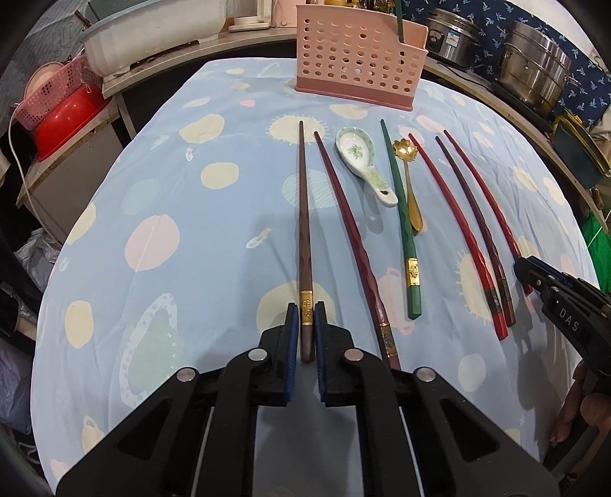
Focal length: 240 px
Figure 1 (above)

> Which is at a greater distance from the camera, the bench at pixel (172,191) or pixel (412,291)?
The bench at pixel (172,191)
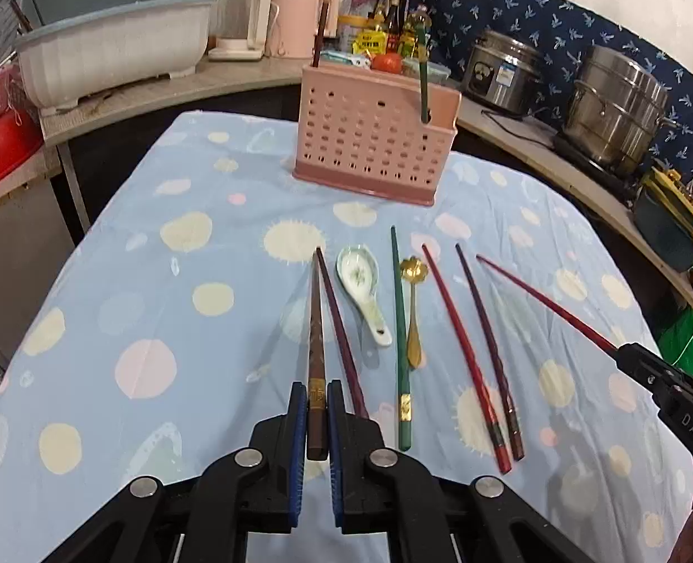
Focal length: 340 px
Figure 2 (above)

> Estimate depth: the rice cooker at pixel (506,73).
82.9 cm
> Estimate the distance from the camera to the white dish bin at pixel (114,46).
39.4 cm
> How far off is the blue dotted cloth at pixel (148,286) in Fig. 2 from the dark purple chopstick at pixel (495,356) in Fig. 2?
30.3 cm
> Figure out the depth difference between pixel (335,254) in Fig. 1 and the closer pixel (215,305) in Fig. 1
2.5 cm
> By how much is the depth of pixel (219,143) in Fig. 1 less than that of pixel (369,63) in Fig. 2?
70.8 cm
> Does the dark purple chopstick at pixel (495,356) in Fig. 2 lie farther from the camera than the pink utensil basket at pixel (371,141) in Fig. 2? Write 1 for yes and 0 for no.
0
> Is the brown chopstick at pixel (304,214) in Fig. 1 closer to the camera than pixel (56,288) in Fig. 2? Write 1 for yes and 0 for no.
1
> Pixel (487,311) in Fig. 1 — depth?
13.1 cm
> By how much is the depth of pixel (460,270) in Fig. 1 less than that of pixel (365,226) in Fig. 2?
22.2 cm
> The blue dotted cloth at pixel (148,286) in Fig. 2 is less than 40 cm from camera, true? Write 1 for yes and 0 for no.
1
